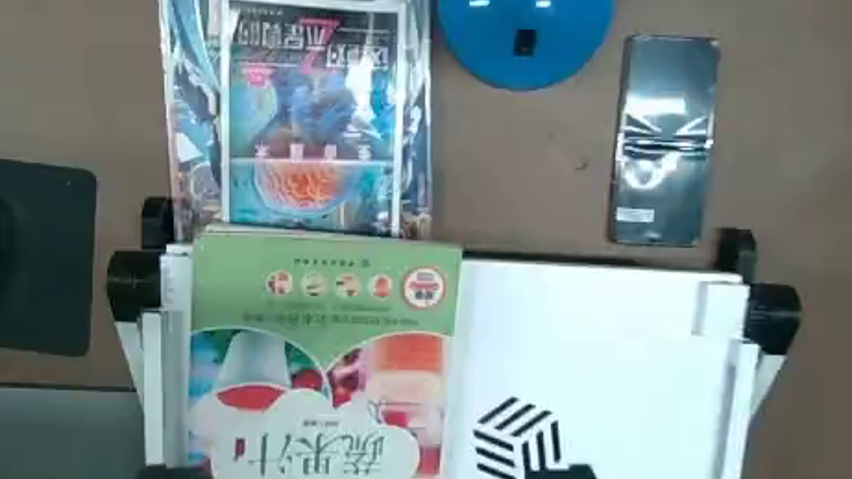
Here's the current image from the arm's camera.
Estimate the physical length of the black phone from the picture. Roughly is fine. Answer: 0.17 metres
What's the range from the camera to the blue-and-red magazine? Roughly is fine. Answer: 0.55 metres
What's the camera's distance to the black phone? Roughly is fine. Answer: 0.58 metres
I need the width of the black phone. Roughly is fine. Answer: 0.08 metres
